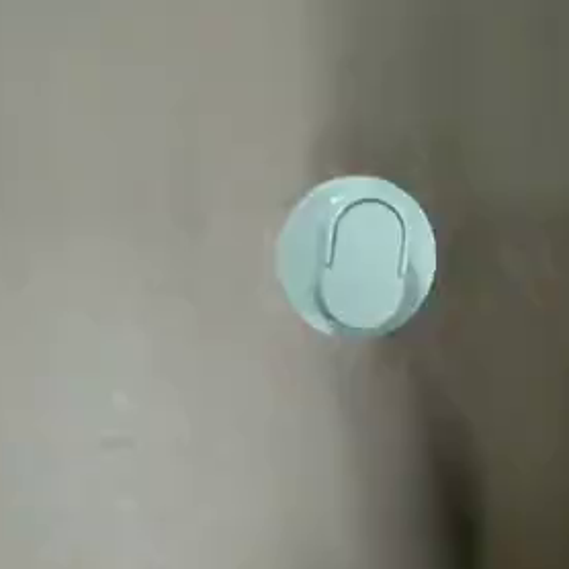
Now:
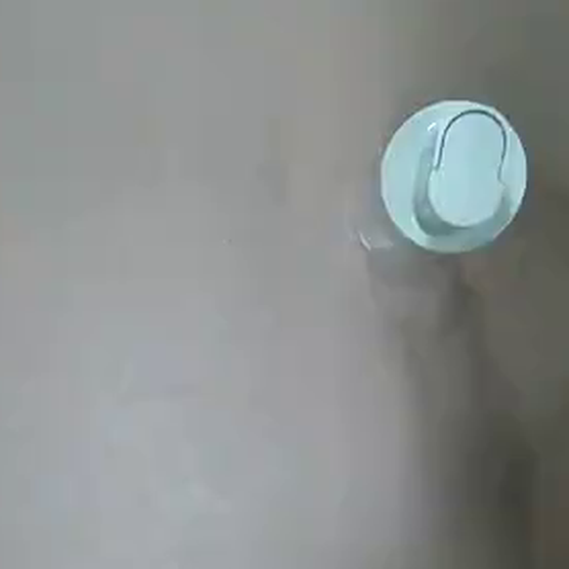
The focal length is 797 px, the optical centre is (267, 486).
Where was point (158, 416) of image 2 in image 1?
[88, 472]
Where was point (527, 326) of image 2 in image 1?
[466, 359]
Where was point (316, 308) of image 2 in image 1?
[244, 352]
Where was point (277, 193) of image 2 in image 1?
[195, 235]
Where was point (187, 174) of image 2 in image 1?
[97, 220]
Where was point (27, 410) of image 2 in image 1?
out of view
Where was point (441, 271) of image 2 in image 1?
hidden
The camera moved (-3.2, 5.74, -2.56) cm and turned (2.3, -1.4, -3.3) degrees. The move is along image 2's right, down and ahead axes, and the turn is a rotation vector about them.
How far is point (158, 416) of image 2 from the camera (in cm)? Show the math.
In image 1: (88, 472)
Lens distortion: small
Corrected for the turn = (88, 472) rotated by (-2.3, 1.4, 3.3) degrees = (109, 494)
Disparity in y = 494 - 416 = 78 px
Pixels from centre = 494 - 486 = 8 px
Depth = (focal length * move down - pixels from centre * move ahead) / disparity = (797 * 5.74 - 8 * (-2.56)) / 78 = (4574.78 - (-20.48)) / 78 = 4595.26 / 78 = 58.9 cm
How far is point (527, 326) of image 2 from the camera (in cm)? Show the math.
In image 1: (466, 359)
Lens distortion: small
Corrected for the turn = (466, 359) rotated by (-2.3, 1.4, 3.3) degrees = (492, 403)
Disparity in y = 403 - 326 = 77 px
Pixels from centre = 403 - 486 = -83 px
Depth = (focal length * move down - pixels from centre * move ahead) / disparity = (797 * 5.74 - (-83) * (-2.56)) / 77 = (4574.78 - 212.48) / 77 = 4362.3 / 77 = 56.7 cm
